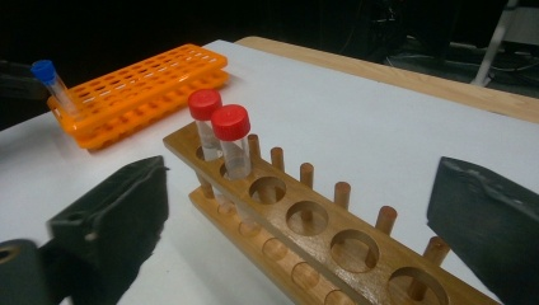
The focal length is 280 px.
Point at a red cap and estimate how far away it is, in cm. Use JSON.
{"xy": [230, 123], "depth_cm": 14.5}
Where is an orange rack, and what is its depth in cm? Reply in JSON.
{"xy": [122, 101], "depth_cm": 36.5}
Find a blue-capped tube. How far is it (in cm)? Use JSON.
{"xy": [43, 70], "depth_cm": 29.1}
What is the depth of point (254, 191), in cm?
17.5
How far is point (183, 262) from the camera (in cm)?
23.1
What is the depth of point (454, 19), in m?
1.35
